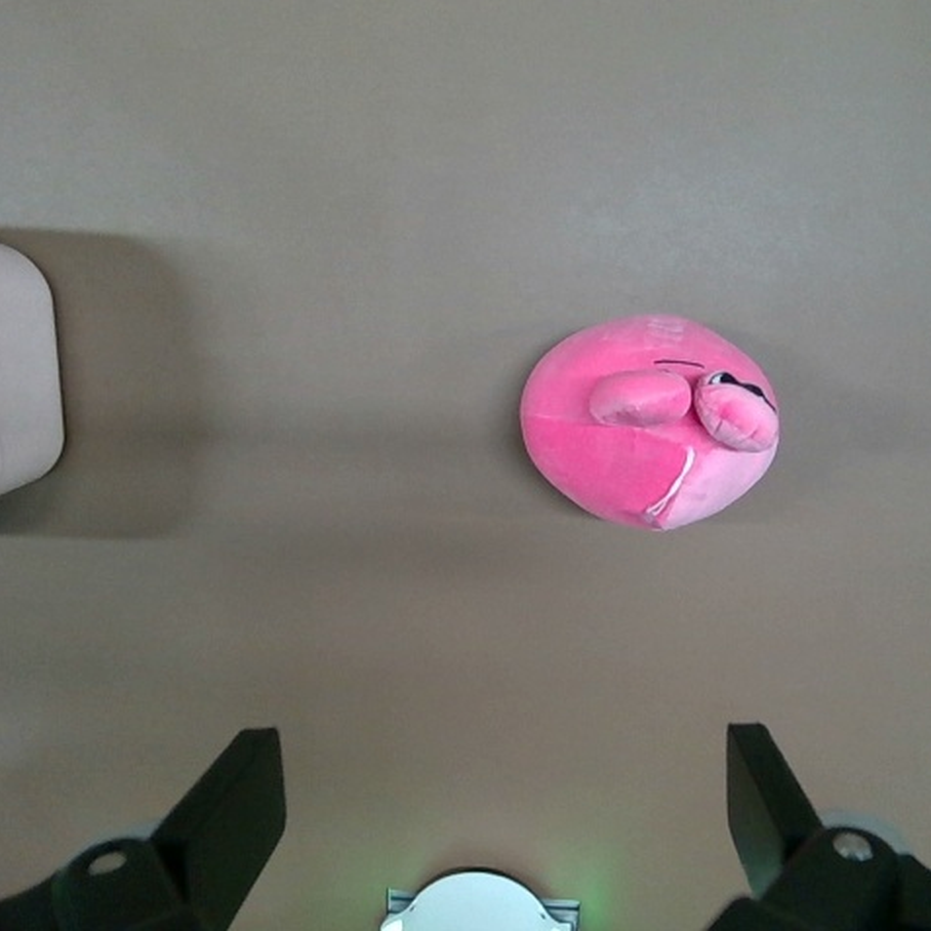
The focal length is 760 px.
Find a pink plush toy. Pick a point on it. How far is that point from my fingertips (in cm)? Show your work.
Where the fingertips would meet: at (505, 740), depth ≈ 16.4 cm
Pink plush toy: at (648, 414), depth ≈ 44.4 cm
Ahead = object depth - fingertip depth = 44.4 - 16.4 = 28.0 cm
Right of the fingertips ≈ 6.6 cm
Down from the fingertips ≈ -9.0 cm
Distance = √(ahead² + right² + down²) = √(28.0² + 6.6² + (-9.0)²) = 30.1 cm
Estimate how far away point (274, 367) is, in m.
0.621
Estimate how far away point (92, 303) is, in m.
0.613
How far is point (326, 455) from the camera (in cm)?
63.5
